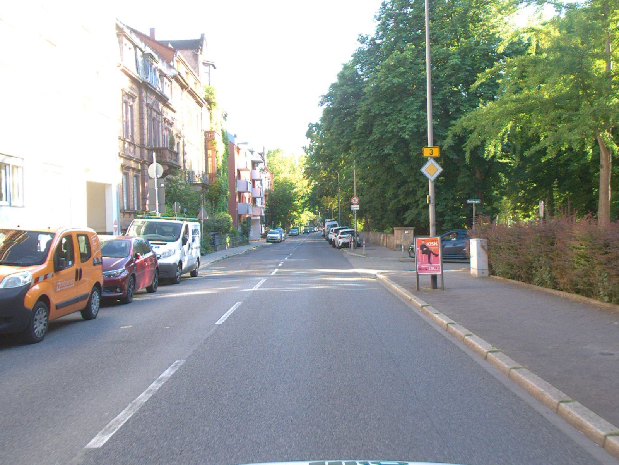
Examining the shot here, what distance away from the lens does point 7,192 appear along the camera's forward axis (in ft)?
68.0

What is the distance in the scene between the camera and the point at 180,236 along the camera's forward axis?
65.6ft

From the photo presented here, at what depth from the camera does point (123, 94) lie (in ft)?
109

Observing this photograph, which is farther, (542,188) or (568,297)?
(542,188)

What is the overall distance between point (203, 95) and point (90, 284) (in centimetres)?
4744

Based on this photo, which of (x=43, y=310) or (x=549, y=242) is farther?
(x=549, y=242)

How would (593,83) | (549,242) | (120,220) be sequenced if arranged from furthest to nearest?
(120,220), (593,83), (549,242)

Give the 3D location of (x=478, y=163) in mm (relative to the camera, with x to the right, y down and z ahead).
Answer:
(11311, -4412, 41526)

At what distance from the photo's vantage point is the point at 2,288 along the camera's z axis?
29.3 ft

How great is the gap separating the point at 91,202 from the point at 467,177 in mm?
22251

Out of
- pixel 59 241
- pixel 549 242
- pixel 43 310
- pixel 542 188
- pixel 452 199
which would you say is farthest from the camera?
pixel 542 188

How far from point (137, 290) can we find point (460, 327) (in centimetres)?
847

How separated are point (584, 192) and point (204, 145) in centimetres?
3264

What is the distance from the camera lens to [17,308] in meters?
8.85

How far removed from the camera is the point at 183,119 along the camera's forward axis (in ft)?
159

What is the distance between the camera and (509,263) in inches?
632

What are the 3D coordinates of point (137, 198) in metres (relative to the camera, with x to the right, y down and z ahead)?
(-9.73, -1.84, 35.57)

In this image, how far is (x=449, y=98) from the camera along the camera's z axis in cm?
4296

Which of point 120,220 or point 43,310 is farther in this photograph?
point 120,220

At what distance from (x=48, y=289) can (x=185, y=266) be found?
10936mm

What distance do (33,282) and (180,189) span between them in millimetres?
30266

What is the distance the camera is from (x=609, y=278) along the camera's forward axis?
10.4m

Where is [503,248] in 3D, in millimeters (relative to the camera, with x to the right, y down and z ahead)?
(5312, 417, 16972)
